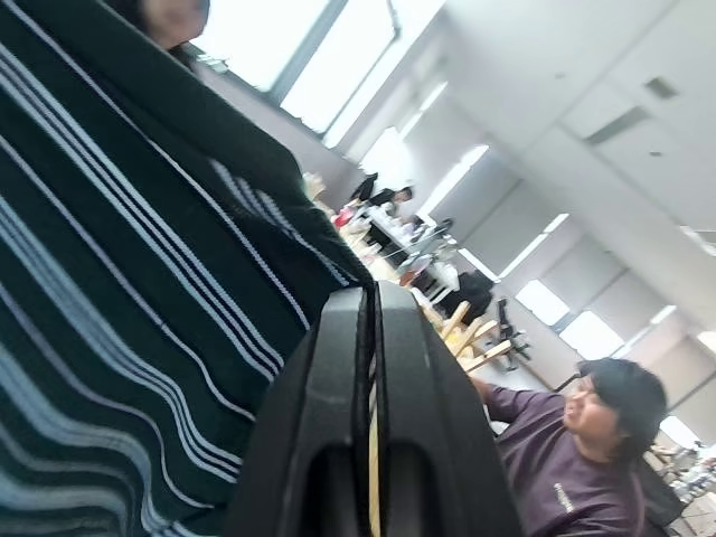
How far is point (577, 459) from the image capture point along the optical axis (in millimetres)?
828

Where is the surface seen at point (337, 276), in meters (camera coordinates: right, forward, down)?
(-0.007, 0.110, -0.003)

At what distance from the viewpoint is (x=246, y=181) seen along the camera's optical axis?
0.11 meters

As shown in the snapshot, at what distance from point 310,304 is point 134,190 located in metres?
0.07

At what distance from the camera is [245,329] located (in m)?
0.12

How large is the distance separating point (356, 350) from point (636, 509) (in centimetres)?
102.2

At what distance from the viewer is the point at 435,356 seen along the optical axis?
0.220ft

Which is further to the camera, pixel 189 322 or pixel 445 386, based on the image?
pixel 189 322

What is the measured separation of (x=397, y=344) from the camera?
6.8 centimetres

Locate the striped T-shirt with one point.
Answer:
(124,270)

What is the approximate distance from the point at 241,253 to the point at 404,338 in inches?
2.69

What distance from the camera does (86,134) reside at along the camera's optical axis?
112mm

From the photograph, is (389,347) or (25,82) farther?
(25,82)

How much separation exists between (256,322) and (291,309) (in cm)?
1.5

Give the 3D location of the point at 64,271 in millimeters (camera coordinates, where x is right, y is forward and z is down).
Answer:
(-111, 127, -6)

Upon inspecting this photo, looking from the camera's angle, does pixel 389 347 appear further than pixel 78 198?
No

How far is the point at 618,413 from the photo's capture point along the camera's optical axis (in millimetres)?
779

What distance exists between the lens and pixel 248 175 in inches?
4.20
